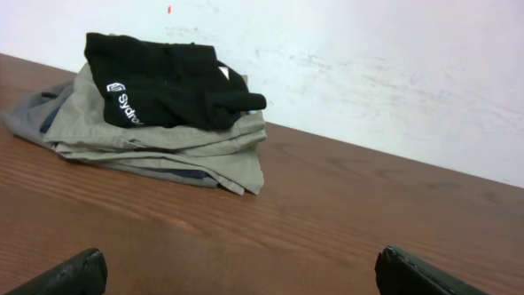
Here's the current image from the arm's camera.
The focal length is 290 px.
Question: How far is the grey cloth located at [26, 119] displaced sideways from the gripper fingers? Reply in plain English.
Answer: 28 centimetres left to line up with the grey cloth located at [26, 119].

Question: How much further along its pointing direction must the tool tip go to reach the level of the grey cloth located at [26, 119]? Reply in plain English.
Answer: The grey cloth located at [26, 119]: 28 centimetres.

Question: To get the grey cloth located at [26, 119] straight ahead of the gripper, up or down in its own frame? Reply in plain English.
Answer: In the gripper's frame, the vertical direction toward the grey cloth located at [26, 119] is down.

